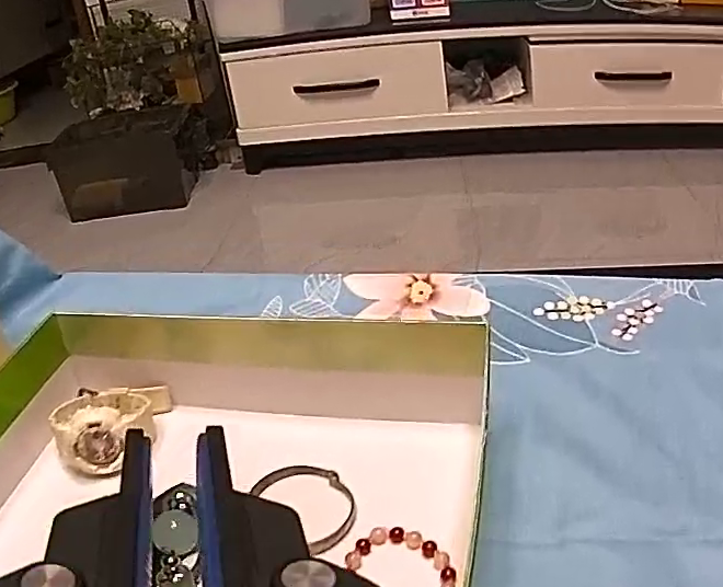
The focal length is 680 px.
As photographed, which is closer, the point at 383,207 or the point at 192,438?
the point at 192,438

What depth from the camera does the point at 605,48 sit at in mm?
1649

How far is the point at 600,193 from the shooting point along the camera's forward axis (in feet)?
5.426

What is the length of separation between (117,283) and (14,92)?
3029 mm

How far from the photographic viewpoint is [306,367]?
1.276ft

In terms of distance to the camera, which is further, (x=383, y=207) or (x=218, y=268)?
(x=383, y=207)

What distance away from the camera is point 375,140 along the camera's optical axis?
6.212 ft

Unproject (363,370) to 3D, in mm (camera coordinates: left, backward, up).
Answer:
(-2, -382, -43)

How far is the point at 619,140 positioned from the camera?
5.986ft

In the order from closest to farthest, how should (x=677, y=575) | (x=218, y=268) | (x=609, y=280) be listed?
(x=677, y=575), (x=609, y=280), (x=218, y=268)

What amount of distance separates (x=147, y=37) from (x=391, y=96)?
737 millimetres

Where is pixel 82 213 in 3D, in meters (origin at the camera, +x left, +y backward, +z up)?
(0.795, -1.813, 0.234)

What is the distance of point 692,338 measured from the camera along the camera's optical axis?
43.9 cm

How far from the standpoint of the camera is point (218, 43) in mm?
1729

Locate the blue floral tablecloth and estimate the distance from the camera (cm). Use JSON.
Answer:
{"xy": [683, 496], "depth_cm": 32.8}

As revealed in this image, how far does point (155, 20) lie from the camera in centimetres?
186.9

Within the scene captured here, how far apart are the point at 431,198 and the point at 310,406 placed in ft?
4.423

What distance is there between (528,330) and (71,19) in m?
3.752
